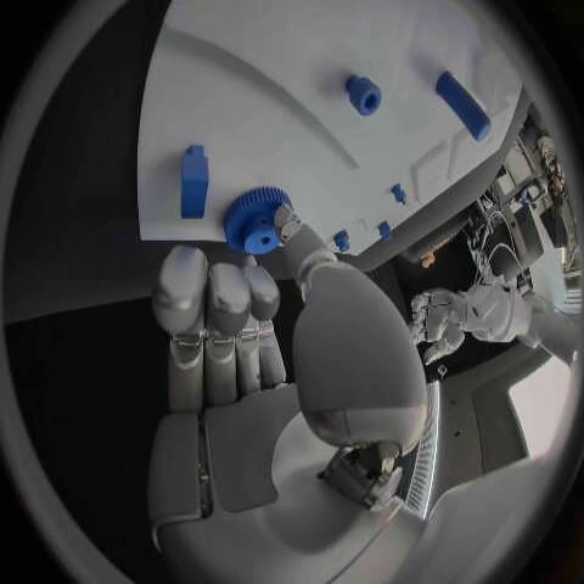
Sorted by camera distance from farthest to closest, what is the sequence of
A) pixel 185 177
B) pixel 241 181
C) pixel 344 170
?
pixel 344 170 → pixel 241 181 → pixel 185 177

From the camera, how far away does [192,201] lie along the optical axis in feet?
0.212

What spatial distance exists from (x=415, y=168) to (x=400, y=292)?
298.1cm

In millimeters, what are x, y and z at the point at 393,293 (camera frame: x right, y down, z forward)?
(1499, 27, 2020)

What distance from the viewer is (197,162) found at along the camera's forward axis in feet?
0.203

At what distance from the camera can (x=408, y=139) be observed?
0.314ft

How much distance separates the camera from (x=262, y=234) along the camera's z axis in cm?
12.1

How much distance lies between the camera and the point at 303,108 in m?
0.066

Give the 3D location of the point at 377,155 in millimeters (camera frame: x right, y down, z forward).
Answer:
(78, -94, 110)

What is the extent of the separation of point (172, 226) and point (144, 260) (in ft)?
0.178

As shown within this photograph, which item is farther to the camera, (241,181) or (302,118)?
(241,181)

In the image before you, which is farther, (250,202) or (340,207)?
(340,207)

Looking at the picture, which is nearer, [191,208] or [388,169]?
[191,208]

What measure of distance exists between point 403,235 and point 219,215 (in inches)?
18.78

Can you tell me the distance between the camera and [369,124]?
0.268ft

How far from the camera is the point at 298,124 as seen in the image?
7.5 centimetres

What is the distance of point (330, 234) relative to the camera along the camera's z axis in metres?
0.216

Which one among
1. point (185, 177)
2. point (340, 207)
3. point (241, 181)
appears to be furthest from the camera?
point (340, 207)

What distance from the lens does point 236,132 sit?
0.222 feet

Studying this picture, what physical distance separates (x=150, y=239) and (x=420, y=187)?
1.038 ft

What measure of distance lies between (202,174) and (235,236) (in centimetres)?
6.3

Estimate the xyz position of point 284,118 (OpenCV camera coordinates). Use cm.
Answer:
(-0.1, -7.4, 6.9)

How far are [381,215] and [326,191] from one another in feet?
0.456
